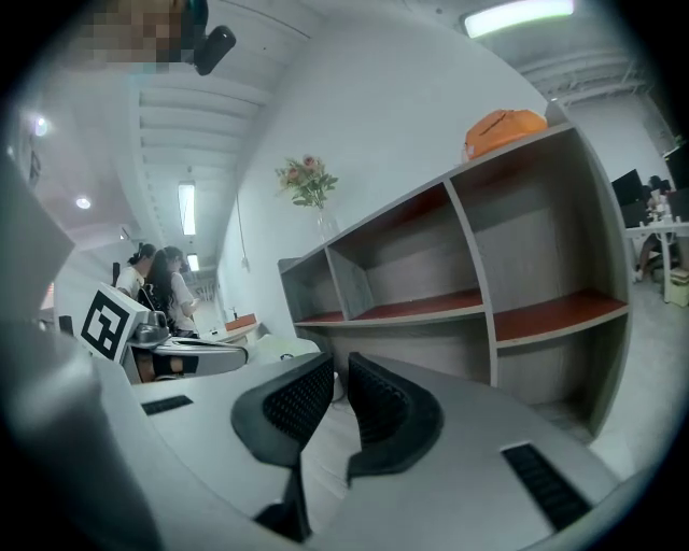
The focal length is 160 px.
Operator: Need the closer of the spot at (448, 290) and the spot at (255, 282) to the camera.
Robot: The spot at (448, 290)
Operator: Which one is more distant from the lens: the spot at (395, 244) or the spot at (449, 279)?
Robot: The spot at (395, 244)
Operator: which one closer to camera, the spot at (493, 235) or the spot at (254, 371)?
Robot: The spot at (254, 371)
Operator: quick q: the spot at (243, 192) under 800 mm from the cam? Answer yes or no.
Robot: No
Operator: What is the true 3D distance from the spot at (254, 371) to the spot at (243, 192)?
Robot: Approx. 1782 mm
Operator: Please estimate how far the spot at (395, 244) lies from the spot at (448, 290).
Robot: Approx. 181 mm
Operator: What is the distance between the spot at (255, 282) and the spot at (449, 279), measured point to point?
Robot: Approx. 1385 mm
